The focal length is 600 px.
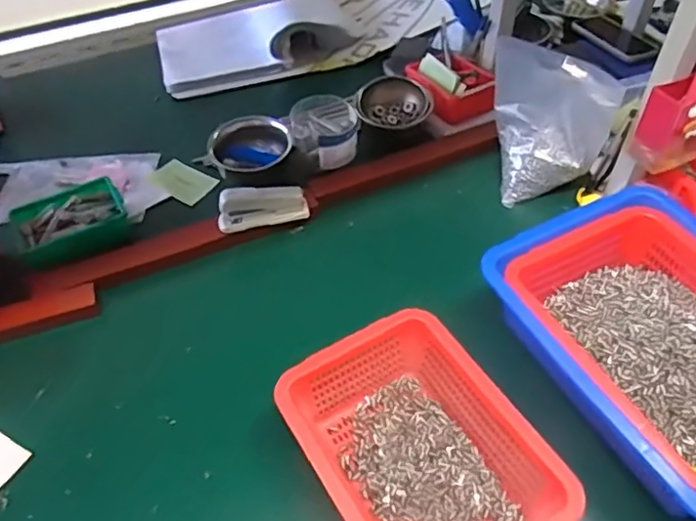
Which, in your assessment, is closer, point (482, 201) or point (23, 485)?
point (23, 485)

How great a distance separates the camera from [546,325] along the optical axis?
0.649 meters

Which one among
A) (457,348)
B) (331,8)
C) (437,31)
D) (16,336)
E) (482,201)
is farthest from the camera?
(331,8)

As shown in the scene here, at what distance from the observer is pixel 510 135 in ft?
2.972

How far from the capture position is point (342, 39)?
117.6 cm

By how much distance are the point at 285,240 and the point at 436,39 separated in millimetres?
517

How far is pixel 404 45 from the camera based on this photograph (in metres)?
1.080

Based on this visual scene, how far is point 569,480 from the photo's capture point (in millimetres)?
541

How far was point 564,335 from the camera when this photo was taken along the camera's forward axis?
641 millimetres

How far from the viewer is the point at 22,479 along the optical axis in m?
0.669

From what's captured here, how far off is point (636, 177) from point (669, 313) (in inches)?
9.96

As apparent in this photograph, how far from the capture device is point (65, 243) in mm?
846

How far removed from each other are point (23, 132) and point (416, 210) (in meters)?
0.688

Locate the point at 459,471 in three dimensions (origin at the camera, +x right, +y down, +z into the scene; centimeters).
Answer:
(11.7, 22.0, 62.8)

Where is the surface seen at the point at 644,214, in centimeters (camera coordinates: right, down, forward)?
(36.3, -5.6, 74.1)

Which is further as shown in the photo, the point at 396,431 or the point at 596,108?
the point at 596,108

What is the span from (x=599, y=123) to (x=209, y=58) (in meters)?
0.726

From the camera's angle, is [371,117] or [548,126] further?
[371,117]

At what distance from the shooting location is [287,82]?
1.132 m

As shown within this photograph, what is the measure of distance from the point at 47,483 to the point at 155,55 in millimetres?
788

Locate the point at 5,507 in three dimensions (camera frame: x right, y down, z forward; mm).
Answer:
(-372, 269, 651)

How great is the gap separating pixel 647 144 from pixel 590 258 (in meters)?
0.158

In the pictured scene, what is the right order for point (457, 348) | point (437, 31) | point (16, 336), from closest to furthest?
1. point (457, 348)
2. point (16, 336)
3. point (437, 31)
